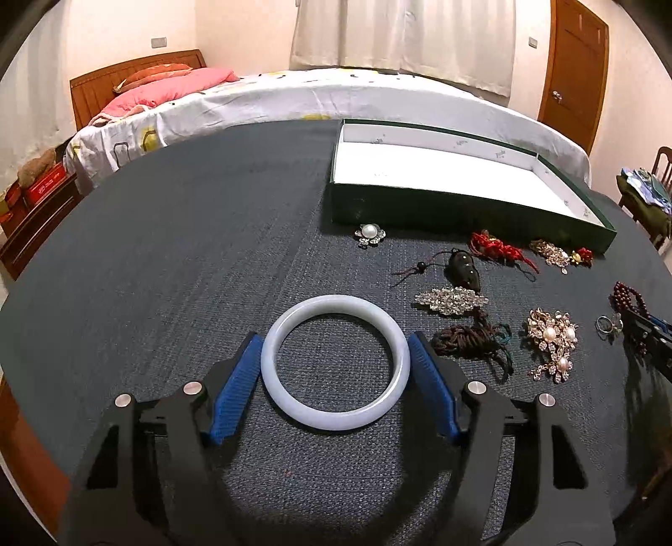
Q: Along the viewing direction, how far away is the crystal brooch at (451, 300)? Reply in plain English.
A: The crystal brooch at (451, 300) lies at roughly 13.9 cm from the camera.
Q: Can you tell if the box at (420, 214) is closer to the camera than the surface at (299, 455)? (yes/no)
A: no
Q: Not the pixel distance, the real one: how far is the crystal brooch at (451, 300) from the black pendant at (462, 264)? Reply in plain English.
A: distance from the crystal brooch at (451, 300) to the black pendant at (462, 264) is roughly 2.7 cm
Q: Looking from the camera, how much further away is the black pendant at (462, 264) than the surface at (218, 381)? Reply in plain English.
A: Seen from the camera, the black pendant at (462, 264) lies further off than the surface at (218, 381) by about 7.4 cm.
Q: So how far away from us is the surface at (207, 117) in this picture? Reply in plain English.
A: Seen from the camera, the surface at (207, 117) lies at a depth of 55.9 cm.
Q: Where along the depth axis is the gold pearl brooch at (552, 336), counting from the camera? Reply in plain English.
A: The gold pearl brooch at (552, 336) is at a depth of 10.9 cm.
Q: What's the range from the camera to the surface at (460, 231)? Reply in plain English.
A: The surface at (460, 231) sits 18.6 cm from the camera.
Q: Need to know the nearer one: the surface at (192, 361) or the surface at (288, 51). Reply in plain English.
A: Between the surface at (192, 361) and the surface at (288, 51), the one more in the foreground is the surface at (192, 361).
